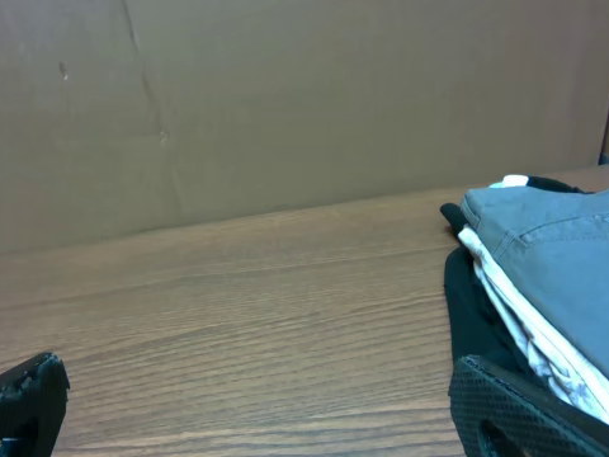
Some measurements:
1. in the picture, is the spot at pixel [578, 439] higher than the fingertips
no
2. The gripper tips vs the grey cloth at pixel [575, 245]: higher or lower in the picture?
lower
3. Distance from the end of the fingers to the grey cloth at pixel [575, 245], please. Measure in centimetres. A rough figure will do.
33
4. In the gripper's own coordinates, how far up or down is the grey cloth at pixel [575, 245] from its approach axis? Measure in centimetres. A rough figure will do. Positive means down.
7
